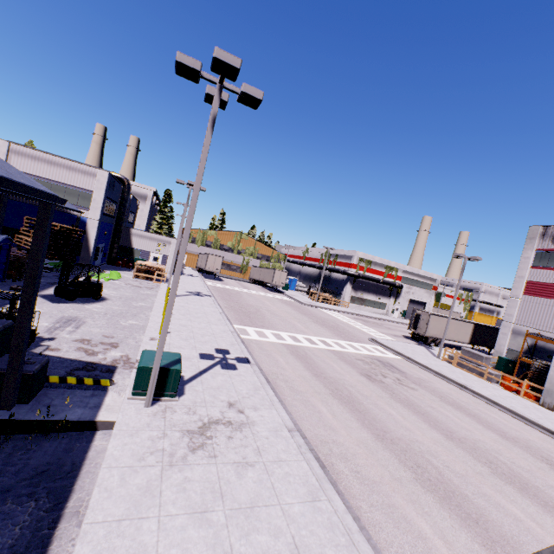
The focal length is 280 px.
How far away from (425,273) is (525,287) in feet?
105

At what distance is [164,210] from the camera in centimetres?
5453

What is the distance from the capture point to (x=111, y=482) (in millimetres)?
5648

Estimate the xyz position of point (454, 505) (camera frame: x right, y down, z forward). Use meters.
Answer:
(4.98, 6.41, 7.75)

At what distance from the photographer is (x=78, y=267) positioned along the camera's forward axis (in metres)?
27.2

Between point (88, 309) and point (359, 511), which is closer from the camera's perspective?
point (359, 511)

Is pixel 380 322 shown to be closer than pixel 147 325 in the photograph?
No

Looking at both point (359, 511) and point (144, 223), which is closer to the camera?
point (359, 511)

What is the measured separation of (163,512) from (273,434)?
3.86 m

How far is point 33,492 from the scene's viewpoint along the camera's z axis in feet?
18.5

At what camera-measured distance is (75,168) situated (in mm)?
27109

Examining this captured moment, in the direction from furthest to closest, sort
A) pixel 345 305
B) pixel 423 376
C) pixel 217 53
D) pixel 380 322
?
pixel 345 305 → pixel 380 322 → pixel 423 376 → pixel 217 53

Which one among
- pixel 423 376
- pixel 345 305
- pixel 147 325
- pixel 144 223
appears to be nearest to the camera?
pixel 147 325

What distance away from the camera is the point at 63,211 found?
27.0 metres

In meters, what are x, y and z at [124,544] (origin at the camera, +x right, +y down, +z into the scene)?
(-2.55, 4.45, 4.62)

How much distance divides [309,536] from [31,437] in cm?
679

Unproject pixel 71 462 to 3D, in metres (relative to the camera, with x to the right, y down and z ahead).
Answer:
(-4.83, 4.36, 6.51)

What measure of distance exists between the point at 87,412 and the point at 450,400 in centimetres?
1801

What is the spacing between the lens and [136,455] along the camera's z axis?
6.47 meters

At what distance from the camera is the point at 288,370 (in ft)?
48.6

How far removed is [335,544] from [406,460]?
5.07 meters

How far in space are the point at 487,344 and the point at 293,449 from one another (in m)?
38.9

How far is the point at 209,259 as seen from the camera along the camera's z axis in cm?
4566
